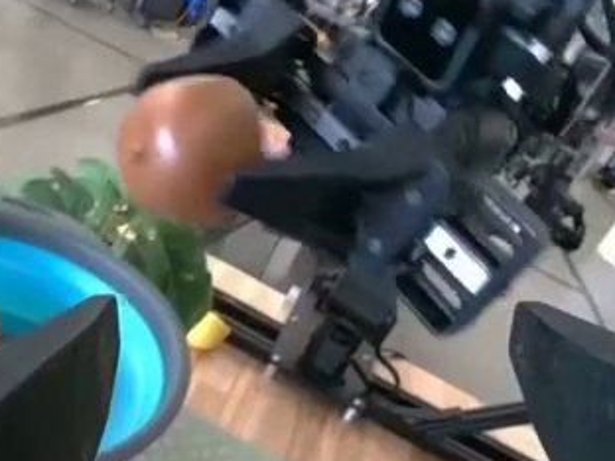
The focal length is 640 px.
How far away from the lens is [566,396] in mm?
94

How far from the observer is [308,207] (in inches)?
8.67

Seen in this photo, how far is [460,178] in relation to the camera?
22.9cm

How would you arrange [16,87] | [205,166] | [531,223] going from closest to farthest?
[205,166] → [531,223] → [16,87]

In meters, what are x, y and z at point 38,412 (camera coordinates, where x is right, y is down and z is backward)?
(-0.032, 0.022, -0.074)

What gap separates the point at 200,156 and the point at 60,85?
4.092 metres

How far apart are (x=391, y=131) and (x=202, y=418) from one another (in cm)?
25.3

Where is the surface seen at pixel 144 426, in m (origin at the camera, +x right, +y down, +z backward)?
(-0.074, 0.088, -0.283)

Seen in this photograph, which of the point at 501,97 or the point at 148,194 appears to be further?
the point at 501,97

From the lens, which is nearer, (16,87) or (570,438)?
(570,438)

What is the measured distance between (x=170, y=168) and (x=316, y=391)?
0.619m

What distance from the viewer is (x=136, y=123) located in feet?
0.657

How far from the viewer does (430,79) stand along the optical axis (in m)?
0.256

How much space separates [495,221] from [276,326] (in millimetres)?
628

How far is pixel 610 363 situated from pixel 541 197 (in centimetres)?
180.0

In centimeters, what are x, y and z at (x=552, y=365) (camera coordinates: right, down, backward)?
(3.6, 2.0, -9.7)

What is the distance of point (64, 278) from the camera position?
0.380m

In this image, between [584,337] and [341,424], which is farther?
[341,424]

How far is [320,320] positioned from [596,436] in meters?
0.765

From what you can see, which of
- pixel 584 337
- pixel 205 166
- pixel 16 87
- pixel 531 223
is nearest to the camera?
pixel 584 337

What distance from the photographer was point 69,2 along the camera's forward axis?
5237 millimetres

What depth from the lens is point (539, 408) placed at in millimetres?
101

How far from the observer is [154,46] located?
17.420 feet
